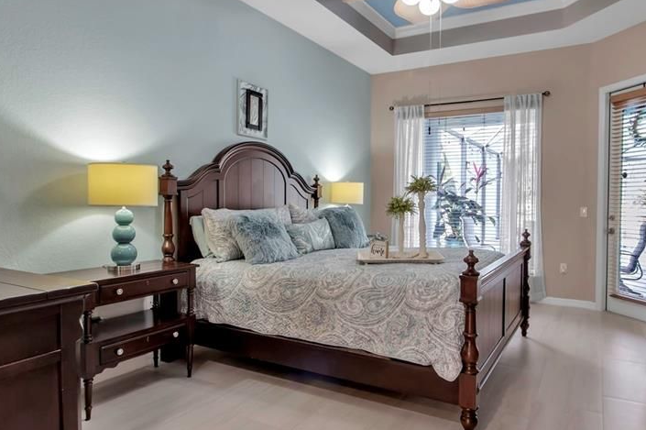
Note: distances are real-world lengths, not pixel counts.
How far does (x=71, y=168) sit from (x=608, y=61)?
4.96 meters

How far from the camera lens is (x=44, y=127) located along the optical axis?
8.93 feet

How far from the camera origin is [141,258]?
3.26 m

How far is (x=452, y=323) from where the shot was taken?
2164 millimetres

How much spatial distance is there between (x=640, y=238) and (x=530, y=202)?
1.18 meters

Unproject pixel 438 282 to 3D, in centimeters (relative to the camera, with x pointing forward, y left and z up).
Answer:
(222, -62, -36)

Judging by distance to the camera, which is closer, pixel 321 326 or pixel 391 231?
pixel 321 326

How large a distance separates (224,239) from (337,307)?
114 centimetres

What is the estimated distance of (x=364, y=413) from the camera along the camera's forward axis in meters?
2.43

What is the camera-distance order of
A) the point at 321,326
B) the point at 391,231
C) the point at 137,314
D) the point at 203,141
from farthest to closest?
the point at 391,231 > the point at 203,141 > the point at 137,314 > the point at 321,326

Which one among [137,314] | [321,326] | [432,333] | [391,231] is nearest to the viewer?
[432,333]

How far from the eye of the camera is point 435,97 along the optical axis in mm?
5542

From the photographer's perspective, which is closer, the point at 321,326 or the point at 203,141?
the point at 321,326

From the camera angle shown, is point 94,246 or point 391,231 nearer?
point 94,246

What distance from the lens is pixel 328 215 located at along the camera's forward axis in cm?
403

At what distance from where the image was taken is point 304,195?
474cm

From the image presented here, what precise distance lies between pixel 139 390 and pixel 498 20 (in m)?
4.77

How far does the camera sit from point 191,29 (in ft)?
11.6

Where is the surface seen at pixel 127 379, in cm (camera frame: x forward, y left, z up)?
(303, 128, -110)

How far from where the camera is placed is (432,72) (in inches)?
220

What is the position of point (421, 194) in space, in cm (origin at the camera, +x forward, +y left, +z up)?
(290, -68, 14)

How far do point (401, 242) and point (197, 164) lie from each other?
5.91 ft

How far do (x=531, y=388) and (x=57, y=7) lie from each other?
12.3 feet
